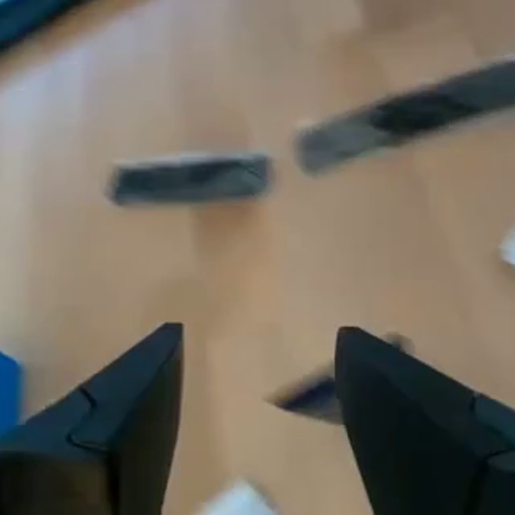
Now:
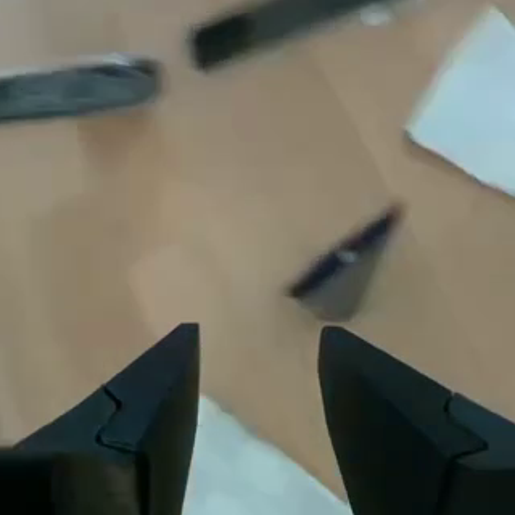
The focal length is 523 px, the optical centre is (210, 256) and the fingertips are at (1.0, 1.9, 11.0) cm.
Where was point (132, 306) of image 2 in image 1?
[204, 377]
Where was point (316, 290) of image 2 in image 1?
[317, 407]
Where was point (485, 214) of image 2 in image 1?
out of view
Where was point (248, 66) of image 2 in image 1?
[353, 169]
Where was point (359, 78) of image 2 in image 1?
[461, 190]
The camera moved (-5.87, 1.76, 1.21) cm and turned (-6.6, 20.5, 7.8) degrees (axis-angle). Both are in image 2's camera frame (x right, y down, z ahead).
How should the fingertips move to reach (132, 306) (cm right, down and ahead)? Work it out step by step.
Same point in image 1: (204, 377)
Lens distortion: small
Without the rotation = (204, 377) rotated by (6.6, -20.5, -7.8) degrees = (24, 333)
Parallax in x = 24 − 132 = -108 px
Pixels from centre = 24 − 210 = -186 px
Depth = (focal length × move right − pixels from centre × move ahead) ÷ parallax = (523 × (-5.87) − (-186) × 1.21) ÷ (-108) = (-3070.01 − (-225.06)) ÷ (-108) = -2844.95 ÷ (-108) = 26.3 cm
Right of the camera = (x − centre x) × depth ÷ focal length = (132 − 210) × 26.3 ÷ 523 = -3.9 cm
Down from the camera = (y − centre y) × depth ÷ focal length = (306 − 256) × 26.3 ÷ 523 = 2.5 cm
From the fingertips = (right, down, depth) − fingertips = (-3.9, 2.5, 26.3) − (1.0, 1.9, 11.0) = (-4.9, 0.6, 15.3) cm
Would the fingertips close on that exact spot? no
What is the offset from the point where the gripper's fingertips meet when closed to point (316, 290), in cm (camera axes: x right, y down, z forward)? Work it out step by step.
Same point in image 1: (317, 407)
Lens distortion: small
Without the rotation = (317, 407) rotated by (6.6, -20.5, -7.8) degrees = (143, 339)
Parallax in x = 143 − 316 = -173 px
Pixels from centre = 143 − 210 = -67 px
Depth = (focal length × move right − pixels from centre × move ahead) ÷ parallax = (523 × (-5.87) − (-67) × 1.21) ÷ (-173) = (-3070.01 − (-81.07)) ÷ (-173) = -2988.94 ÷ (-173) = 17.3 cm
Right of the camera = (x − centre x) × depth ÷ focal length = (316 − 210) × 17.3 ÷ 523 = 3.5 cm
Down from the camera = (y − centre y) × depth ÷ focal length = (290 − 256) × 17.3 ÷ 523 = 1.1 cm
From the fingertips = (right, down, depth) − fingertips = (3.5, 1.1, 17.3) − (1.0, 1.9, 11.0) = (2.5, -0.8, 6.3) cm
Would the fingertips close on that exact spot? no
